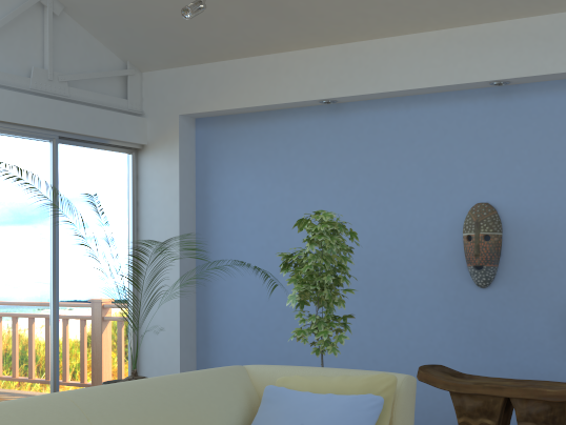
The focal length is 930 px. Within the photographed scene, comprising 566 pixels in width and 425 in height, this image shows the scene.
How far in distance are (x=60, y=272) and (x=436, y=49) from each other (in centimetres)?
292

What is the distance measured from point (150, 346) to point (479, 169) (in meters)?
2.79

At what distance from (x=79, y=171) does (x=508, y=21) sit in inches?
121

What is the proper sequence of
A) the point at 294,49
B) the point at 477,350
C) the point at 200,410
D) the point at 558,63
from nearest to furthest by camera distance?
the point at 200,410 < the point at 558,63 < the point at 477,350 < the point at 294,49

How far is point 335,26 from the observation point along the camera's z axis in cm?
607

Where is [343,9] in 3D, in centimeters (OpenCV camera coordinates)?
(38, -126, 588)

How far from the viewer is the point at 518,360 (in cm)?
572

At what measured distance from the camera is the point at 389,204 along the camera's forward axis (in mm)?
6221

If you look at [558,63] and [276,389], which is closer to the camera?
[276,389]

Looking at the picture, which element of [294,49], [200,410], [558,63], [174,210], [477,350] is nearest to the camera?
[200,410]

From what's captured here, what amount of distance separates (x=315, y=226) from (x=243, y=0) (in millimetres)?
1763

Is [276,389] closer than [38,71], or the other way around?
[276,389]

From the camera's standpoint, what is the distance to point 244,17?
6.17 meters

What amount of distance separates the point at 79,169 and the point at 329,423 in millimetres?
3710

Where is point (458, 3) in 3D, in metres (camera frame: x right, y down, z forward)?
(1.04, -1.24, 5.60)

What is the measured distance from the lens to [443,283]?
19.7ft

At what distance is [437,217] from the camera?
604 cm

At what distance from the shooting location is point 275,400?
3.73 meters

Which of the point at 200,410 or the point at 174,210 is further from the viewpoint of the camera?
the point at 174,210

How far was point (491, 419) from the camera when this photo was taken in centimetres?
502

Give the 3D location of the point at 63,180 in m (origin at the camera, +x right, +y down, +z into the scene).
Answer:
(-1.52, -0.22, 6.49)

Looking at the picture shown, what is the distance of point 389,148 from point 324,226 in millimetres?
1451

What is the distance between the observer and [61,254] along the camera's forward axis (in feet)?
21.1
